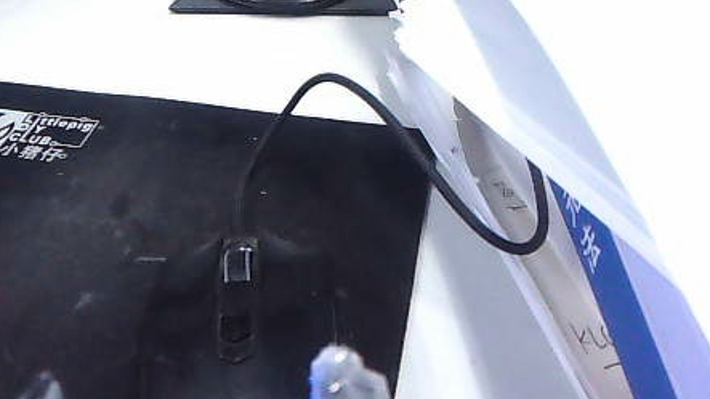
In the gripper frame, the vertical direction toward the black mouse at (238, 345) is down.
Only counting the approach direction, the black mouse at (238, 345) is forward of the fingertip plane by 82 mm.
